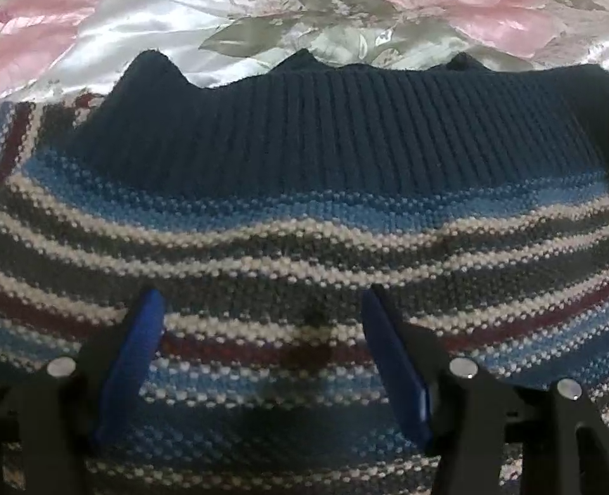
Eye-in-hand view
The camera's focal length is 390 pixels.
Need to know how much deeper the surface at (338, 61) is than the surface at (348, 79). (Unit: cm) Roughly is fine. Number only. 3
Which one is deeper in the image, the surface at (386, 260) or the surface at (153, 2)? surface at (153, 2)
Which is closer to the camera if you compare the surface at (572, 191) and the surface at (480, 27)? surface at (572, 191)
